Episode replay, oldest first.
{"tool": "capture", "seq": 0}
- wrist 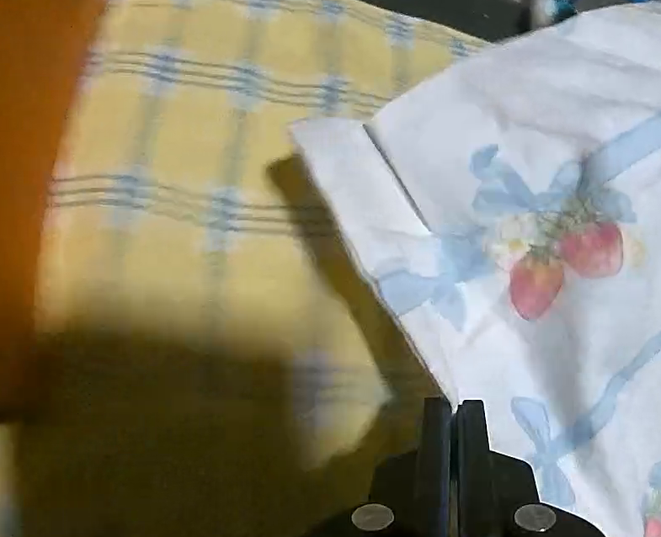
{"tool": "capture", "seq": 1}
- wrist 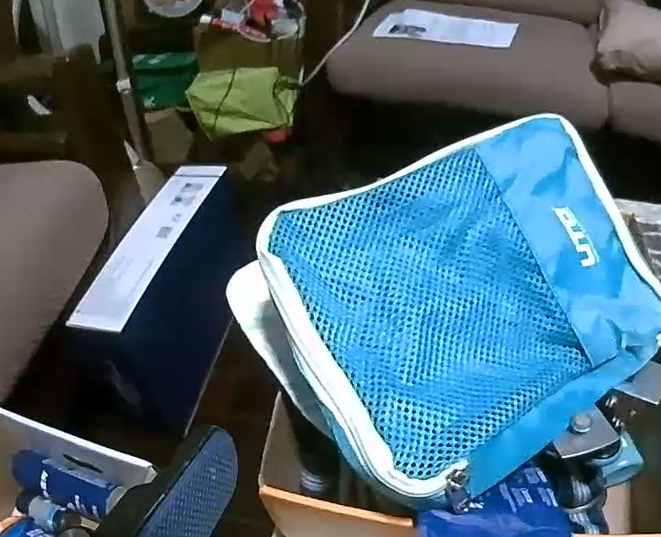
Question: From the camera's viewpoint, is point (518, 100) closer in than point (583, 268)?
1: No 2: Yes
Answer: 1

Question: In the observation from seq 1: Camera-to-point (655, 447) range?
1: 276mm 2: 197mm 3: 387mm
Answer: 1

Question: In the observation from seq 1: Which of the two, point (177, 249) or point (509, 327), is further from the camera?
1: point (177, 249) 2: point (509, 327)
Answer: 1

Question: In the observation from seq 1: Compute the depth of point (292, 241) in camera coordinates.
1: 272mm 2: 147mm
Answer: 1

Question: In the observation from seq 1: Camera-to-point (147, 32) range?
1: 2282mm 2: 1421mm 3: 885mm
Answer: 2

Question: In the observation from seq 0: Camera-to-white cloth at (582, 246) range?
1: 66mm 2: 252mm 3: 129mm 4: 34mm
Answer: 3

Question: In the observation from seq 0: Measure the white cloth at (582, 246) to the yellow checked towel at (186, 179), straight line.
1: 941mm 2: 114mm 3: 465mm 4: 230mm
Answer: 2

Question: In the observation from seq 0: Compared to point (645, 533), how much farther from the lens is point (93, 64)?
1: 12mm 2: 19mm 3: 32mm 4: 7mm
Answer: 3

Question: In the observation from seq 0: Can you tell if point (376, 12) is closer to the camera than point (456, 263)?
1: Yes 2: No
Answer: 2

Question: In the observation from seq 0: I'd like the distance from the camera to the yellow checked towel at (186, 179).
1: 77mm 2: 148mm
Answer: 2

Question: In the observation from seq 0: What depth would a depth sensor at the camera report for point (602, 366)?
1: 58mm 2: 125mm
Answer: 2

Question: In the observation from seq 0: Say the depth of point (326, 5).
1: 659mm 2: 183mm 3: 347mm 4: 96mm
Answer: 2

